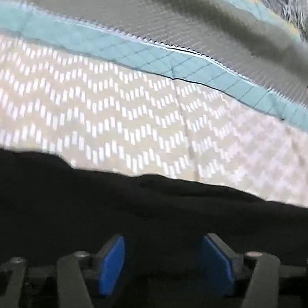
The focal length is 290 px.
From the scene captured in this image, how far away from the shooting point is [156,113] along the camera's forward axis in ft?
1.126

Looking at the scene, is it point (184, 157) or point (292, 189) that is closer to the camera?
point (184, 157)

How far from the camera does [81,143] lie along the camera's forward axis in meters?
0.266

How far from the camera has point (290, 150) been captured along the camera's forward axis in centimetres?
44.2

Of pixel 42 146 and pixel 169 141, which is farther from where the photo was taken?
pixel 169 141

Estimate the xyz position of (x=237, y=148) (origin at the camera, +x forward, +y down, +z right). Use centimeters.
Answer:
(36.1, -0.7, 10.5)

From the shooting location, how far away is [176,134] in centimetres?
33.0

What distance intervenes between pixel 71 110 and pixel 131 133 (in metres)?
0.066

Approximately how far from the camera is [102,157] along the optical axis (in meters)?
0.266

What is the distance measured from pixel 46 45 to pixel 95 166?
186 millimetres

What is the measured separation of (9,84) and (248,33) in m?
0.516

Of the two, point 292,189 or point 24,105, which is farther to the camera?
point 292,189

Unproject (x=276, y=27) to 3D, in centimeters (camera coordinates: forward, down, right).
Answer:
(62.0, -31.4, 29.4)

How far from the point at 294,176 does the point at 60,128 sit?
32.5 centimetres

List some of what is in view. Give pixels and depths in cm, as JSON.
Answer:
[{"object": "quilted bedspread", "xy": [90, 99], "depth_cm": 30.8}]

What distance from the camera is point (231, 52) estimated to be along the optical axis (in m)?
0.555

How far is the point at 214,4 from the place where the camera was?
0.539 m

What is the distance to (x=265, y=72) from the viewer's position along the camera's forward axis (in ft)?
1.954
